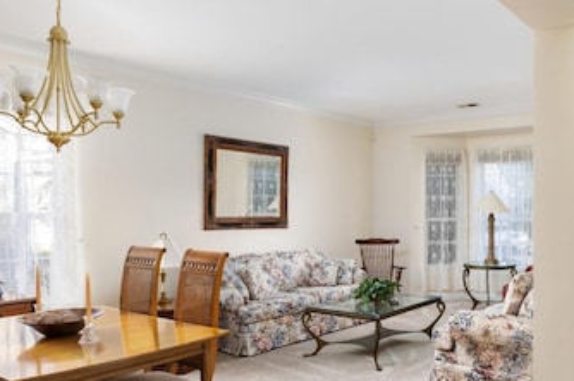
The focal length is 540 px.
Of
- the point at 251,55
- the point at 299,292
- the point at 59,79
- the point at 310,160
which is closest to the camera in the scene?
the point at 59,79

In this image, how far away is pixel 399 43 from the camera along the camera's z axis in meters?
4.19

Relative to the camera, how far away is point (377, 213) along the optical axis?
7.76m

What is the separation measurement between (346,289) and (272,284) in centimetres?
80

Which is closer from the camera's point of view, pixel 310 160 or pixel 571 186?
pixel 571 186

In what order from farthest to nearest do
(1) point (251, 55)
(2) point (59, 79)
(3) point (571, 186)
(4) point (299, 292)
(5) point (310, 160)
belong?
(5) point (310, 160) → (4) point (299, 292) → (1) point (251, 55) → (2) point (59, 79) → (3) point (571, 186)

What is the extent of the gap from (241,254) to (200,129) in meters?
1.40

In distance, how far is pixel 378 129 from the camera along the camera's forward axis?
781cm

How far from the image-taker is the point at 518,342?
3394mm

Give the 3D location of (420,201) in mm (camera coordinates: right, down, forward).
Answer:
(1894, 159, 7406)

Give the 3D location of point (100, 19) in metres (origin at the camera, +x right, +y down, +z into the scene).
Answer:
(-1.21, -1.13, 3.98)

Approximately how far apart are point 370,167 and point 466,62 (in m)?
3.29

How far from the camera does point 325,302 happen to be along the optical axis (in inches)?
210

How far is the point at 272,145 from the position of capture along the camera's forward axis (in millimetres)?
6399

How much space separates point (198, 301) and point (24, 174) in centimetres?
209

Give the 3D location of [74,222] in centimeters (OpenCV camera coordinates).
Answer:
(-169, 28, 477)

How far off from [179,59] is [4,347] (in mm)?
2925

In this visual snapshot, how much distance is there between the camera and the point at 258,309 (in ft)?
16.2

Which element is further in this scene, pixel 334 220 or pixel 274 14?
pixel 334 220

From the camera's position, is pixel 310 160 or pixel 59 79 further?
pixel 310 160

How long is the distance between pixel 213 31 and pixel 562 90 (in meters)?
2.48

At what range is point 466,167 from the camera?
7549mm

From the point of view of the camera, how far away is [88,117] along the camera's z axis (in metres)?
3.37
